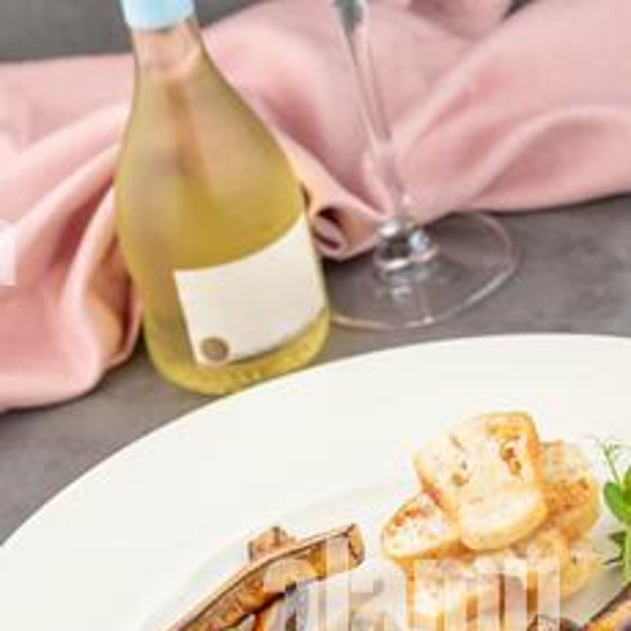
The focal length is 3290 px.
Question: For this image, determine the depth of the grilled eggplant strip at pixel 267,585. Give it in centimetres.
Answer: 97.5

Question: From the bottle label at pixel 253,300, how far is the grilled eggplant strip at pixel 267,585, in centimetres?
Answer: 17.5

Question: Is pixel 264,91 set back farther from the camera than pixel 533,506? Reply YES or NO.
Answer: YES

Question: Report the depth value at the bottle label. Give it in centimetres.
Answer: 111.8

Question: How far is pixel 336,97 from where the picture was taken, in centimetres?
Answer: 120.5

